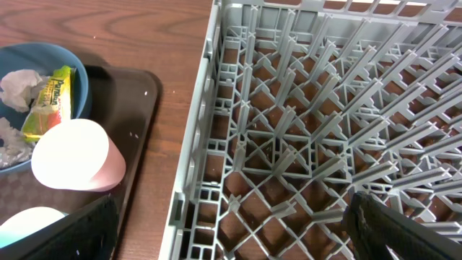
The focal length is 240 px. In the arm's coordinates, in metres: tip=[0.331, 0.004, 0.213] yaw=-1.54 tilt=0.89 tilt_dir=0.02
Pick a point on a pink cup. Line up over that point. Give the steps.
Pink cup: pixel (77, 159)
Spot straight below the gripper: (227, 235)
Offset right in the picture ≈ -0.154 m
Offset up in the picture ≈ 0.067 m
Picture right, in the arm's axes = (cos(yaw), sin(yaw)) = (cos(-1.54), sin(-1.54)) = (0.031, -1.000)
Picture up, in the arm's axes = (-sin(yaw), cos(yaw)) = (1.000, 0.031)
Move = offset right * picture right + offset up * picture up = -0.154 * (0.031, -1.000) + 0.067 * (1.000, 0.031) = (0.062, 0.156) m
Target = tip + move = (0.331, 0.004) + (0.062, 0.156) = (0.393, 0.160) m
Length of the move = sqrt(0.062^2 + 0.156^2) = 0.168 m
Already lined up (within 0.02 m)? 0.168 >= 0.02, so no
